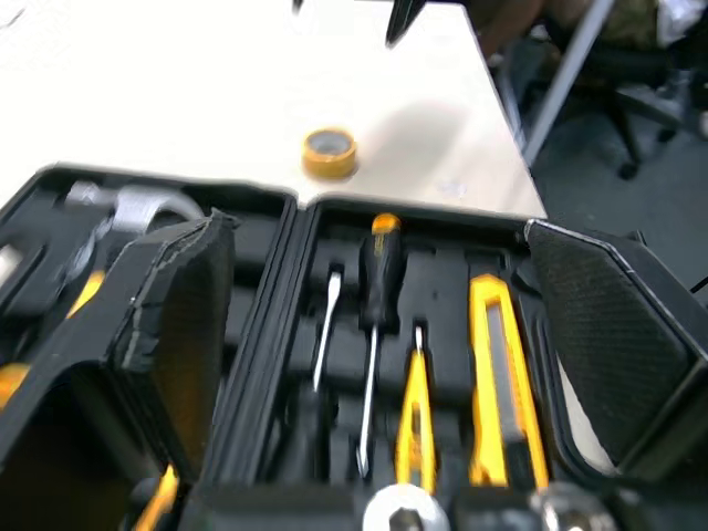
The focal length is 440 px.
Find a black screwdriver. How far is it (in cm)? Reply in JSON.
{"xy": [303, 461], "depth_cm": 19.1}
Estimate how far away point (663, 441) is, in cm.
6.1
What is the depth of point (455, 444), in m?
0.21
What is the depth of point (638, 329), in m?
0.06
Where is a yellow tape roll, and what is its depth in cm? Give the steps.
Position in the image: (328, 148)
Edges: (303, 153), (355, 153)
Size in pixels = 355 - 303 = 52 px
Real size: about 4.6 cm
Distance = focal length * real size / size in pixels = 440 * 4.6 / 52 = 38.9 cm
